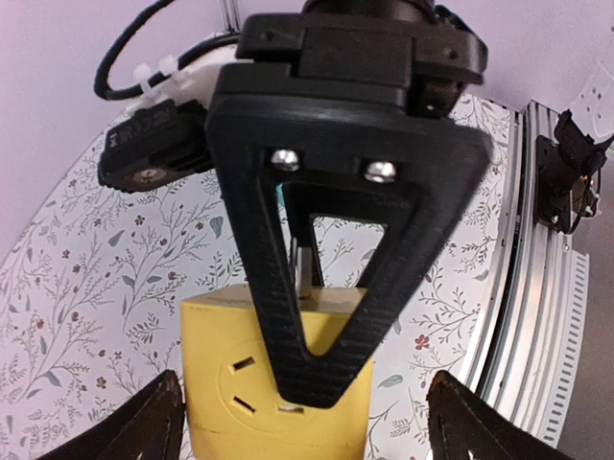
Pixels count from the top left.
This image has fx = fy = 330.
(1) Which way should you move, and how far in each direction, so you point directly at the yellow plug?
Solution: Left: 2.0 centimetres; down: 0.3 centimetres.
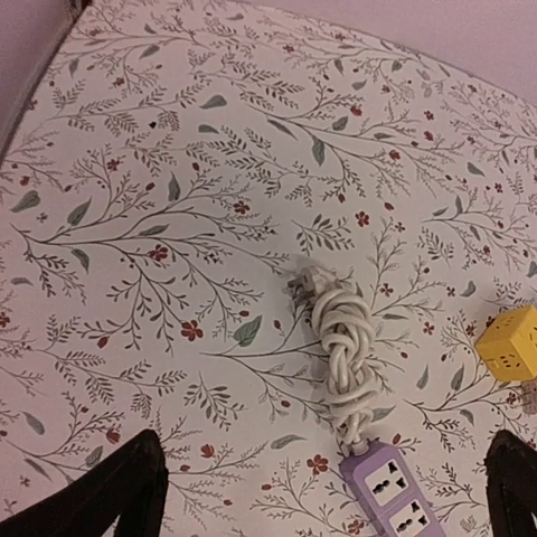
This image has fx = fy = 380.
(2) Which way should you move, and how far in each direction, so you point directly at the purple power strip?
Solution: Right: 4.6 centimetres; down: 20.6 centimetres.
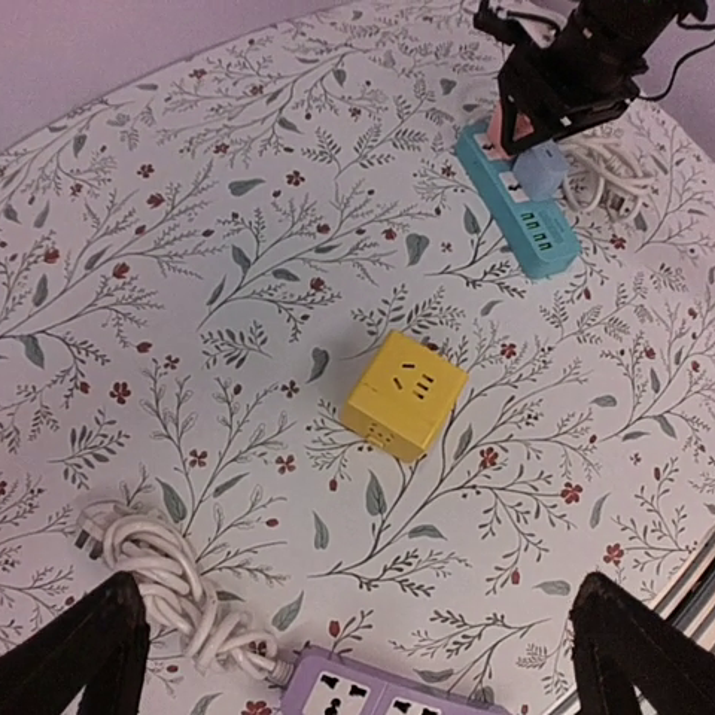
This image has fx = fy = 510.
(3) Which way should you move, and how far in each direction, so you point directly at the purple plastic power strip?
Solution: Left: 1.8 centimetres; down: 21.3 centimetres.
